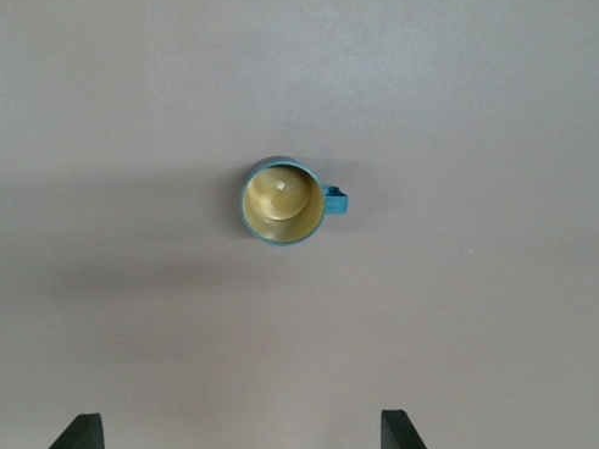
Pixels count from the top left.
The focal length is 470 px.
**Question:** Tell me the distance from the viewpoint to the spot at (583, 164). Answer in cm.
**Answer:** Its depth is about 55.9 cm.

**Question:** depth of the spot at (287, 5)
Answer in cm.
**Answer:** Approximately 49.7 cm.

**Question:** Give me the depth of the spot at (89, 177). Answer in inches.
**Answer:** About 20.6 in from the camera.

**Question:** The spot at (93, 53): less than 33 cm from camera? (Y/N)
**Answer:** N

